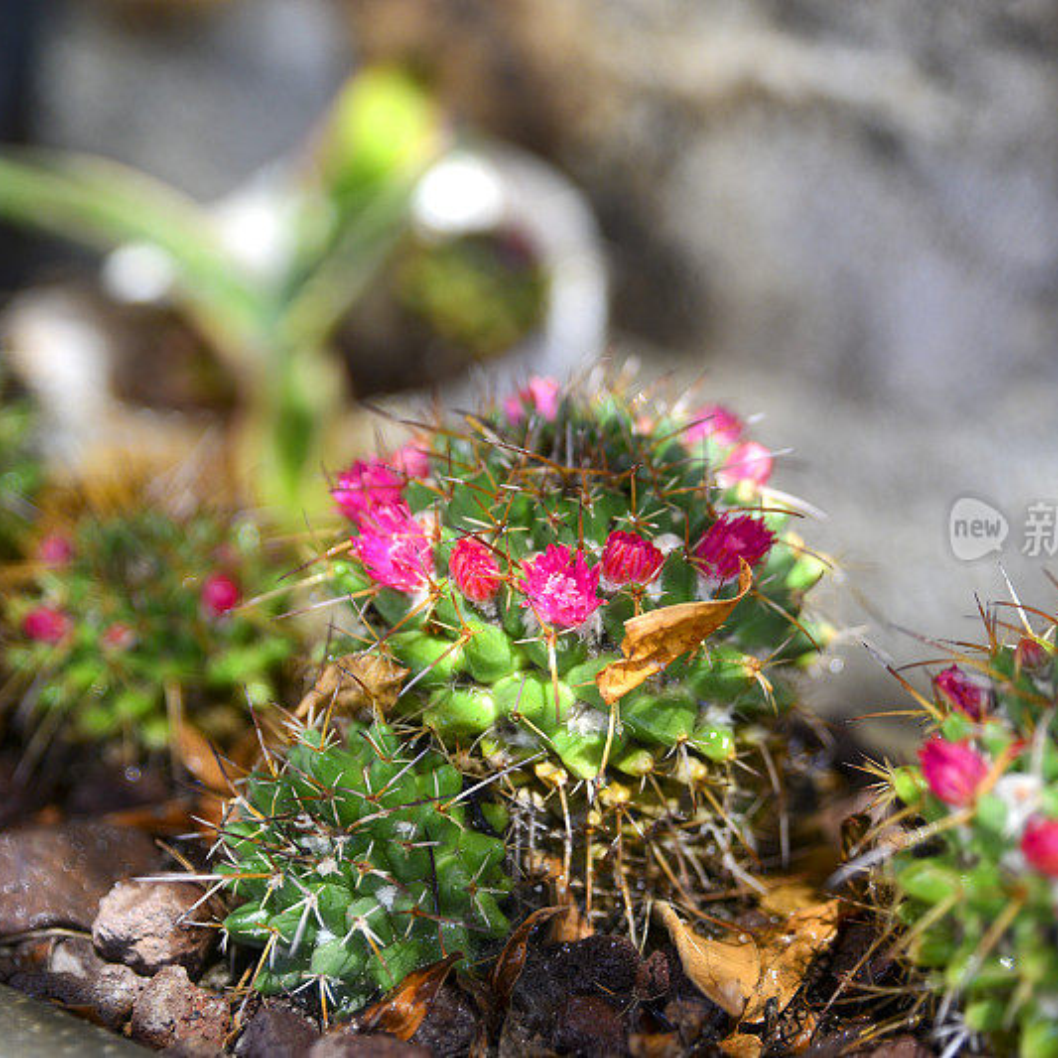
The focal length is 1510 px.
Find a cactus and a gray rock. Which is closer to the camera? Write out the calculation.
Cactus: pixel (554, 610), depth ≈ 27.2 cm
Gray rock: pixel (48, 878), depth ≈ 31.8 cm
Comparison: 27.2 < 31.8
Answer: cactus
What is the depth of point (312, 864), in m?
0.28
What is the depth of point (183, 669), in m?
0.38
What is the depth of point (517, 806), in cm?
29.0
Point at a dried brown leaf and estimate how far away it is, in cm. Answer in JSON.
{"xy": [755, 959], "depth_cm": 30.1}
